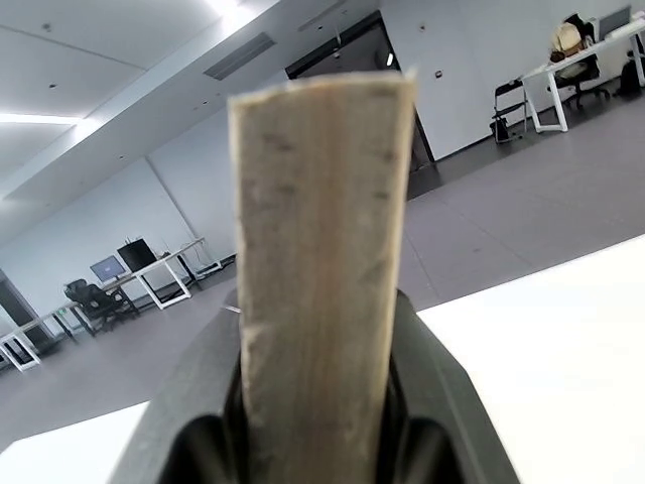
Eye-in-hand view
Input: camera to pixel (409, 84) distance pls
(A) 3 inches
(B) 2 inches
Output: B
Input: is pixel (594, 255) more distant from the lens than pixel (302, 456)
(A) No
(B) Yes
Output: B
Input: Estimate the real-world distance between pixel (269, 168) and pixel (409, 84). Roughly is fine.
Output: 1 inch.
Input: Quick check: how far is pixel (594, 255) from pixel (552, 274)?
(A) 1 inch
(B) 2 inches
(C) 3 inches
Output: B
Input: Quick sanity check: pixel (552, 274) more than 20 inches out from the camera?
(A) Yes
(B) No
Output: B
